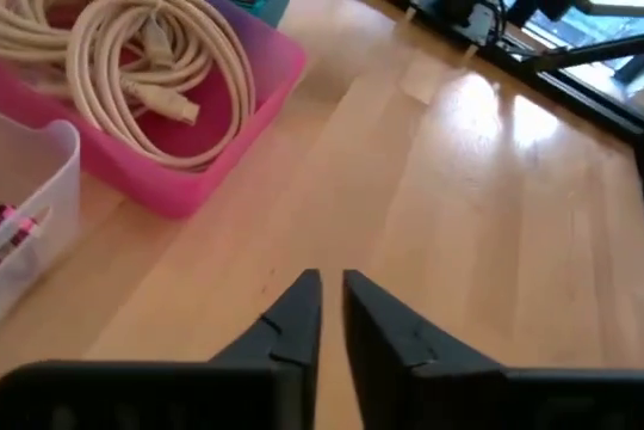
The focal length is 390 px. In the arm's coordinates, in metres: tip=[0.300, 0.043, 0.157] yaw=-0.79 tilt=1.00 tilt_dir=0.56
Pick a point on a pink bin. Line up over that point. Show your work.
Pink bin: at (168, 190)
Spot straight below the gripper: (225, 395)
Error right in the picture ≈ -0.057 m
Error up in the picture ≈ 0.110 m
Picture right, in the arm's axes = (cos(yaw), sin(yaw)) = (cos(-0.79), sin(-0.79)) = (0.704, -0.710)
Picture up, in the arm's axes = (-sin(yaw), cos(yaw)) = (0.710, 0.704)
Move = error right · picture right + error up · picture up = -0.057 · (0.704, -0.710) + 0.110 · (0.710, 0.704) = (0.038, 0.118) m
New position = tip + move = (0.300, 0.043) + (0.038, 0.118) = (0.338, 0.161) m
Distance to move = √(0.038² + 0.118²) = 0.124 m
Lined up before the move (within 0.02 m)? 0.124 ≥ 0.02, so no
